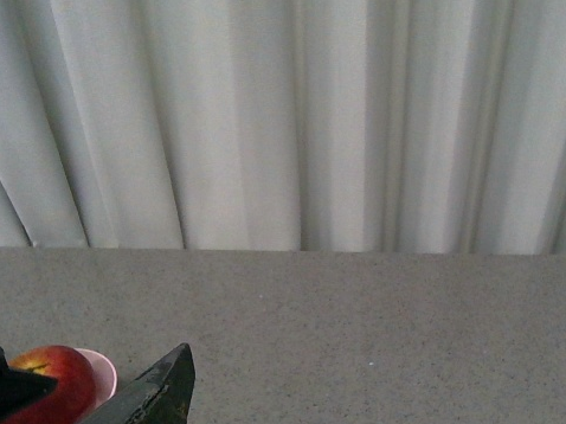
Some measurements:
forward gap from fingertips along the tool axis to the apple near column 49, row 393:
17.9cm
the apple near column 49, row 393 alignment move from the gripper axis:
left by 23.2cm / down by 20.6cm
